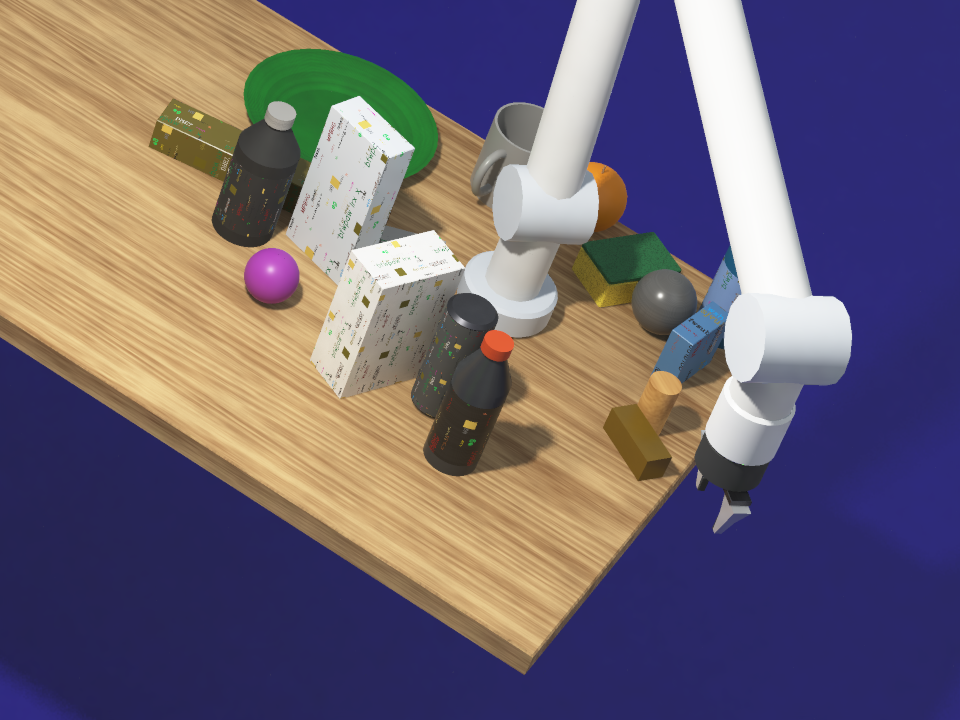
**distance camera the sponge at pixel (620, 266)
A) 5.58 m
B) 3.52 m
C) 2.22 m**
B

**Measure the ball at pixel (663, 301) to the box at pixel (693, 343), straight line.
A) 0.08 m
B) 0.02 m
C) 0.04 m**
A

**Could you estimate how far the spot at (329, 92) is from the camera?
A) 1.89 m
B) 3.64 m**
B

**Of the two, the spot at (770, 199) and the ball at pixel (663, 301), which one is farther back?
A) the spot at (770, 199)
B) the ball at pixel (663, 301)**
B

